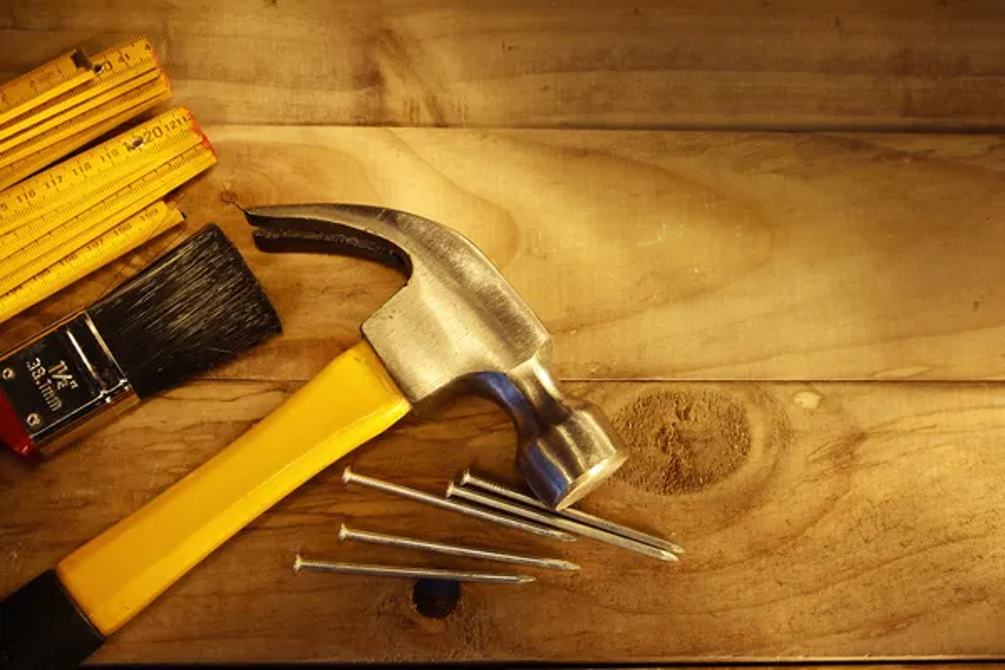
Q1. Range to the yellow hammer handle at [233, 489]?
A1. 492 millimeters

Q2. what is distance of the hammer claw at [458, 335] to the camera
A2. 497 millimeters

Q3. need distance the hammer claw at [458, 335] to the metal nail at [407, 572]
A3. 82 millimeters

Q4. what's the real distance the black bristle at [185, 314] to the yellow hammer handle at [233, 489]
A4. 64 millimeters

